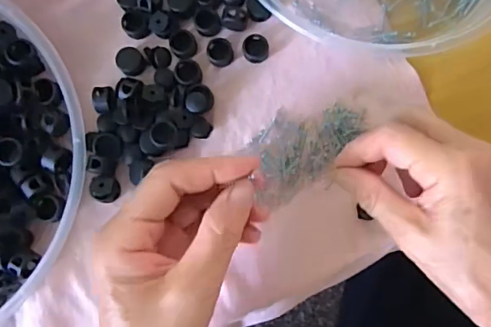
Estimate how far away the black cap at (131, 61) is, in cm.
32.0
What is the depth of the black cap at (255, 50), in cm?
32.3
